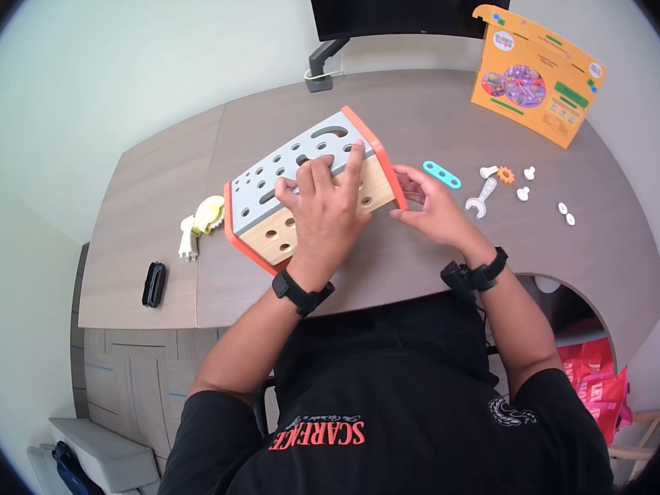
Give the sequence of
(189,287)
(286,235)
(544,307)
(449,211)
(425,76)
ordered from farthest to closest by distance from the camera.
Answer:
1. (544,307)
2. (425,76)
3. (189,287)
4. (286,235)
5. (449,211)

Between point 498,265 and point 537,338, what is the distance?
0.132 metres

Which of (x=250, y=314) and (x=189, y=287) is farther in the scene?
(x=189, y=287)

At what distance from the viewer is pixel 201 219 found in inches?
21.01

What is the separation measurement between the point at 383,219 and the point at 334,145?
211 mm

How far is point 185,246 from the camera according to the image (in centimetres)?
50.8

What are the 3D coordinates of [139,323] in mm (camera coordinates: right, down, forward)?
(-480, 196, 487)

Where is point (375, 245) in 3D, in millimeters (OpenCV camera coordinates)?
(87, -3, 478)

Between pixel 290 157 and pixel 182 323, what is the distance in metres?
0.419

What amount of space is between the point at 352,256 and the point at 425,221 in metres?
0.180

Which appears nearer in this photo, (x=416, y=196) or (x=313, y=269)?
(x=313, y=269)

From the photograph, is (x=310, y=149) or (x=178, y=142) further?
(x=178, y=142)

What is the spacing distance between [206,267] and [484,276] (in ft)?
1.779

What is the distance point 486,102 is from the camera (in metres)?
0.605

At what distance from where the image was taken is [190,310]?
48.3 cm

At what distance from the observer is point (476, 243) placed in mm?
301

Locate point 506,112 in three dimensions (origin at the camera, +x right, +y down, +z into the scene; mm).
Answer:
(585, -439, 595)

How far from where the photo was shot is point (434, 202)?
0.323 m

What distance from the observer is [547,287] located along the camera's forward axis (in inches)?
39.32

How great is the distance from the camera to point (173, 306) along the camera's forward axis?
1.615 ft

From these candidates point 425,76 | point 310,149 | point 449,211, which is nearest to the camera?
point 449,211

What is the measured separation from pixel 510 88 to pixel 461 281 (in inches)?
26.36

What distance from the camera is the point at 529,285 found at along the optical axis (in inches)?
39.90
